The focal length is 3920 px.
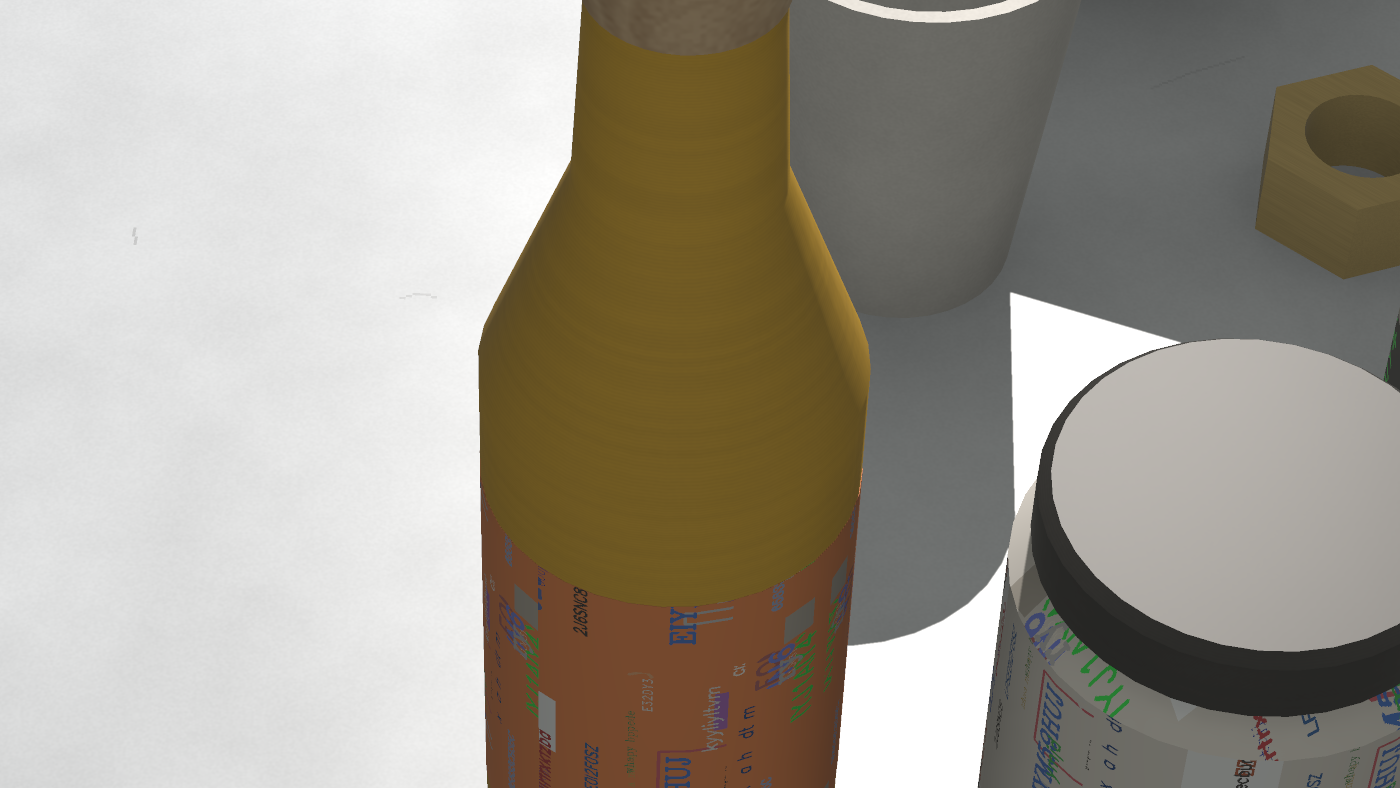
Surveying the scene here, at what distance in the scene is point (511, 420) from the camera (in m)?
0.586

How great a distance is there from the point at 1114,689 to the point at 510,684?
10.0cm

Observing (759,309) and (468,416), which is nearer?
(759,309)

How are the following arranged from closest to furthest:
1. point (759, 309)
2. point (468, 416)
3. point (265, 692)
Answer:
point (759, 309) → point (265, 692) → point (468, 416)

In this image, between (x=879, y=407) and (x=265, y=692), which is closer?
(x=265, y=692)

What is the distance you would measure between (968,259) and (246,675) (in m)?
0.170

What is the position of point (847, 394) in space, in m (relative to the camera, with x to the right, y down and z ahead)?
(0.022, 0.000, 0.588)

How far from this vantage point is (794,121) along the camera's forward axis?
2.512 ft

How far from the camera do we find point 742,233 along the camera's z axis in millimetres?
560

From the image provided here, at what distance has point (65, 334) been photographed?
78.9 cm

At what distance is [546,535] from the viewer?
1.947 feet

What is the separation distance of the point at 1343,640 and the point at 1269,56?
297 millimetres

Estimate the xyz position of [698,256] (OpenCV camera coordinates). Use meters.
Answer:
(0.000, -0.020, 0.560)

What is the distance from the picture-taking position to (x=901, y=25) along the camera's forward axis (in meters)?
0.727

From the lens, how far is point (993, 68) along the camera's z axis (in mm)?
740

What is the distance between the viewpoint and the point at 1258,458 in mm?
605

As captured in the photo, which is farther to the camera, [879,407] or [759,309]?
[879,407]

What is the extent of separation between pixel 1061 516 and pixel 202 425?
0.235 metres

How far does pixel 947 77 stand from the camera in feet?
2.423

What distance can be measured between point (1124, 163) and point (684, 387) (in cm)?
28.1

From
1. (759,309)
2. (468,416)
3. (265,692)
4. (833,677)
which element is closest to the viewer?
(759,309)

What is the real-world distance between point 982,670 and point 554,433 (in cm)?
18.0

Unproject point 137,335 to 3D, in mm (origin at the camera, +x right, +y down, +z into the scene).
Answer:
(-113, -12, 789)
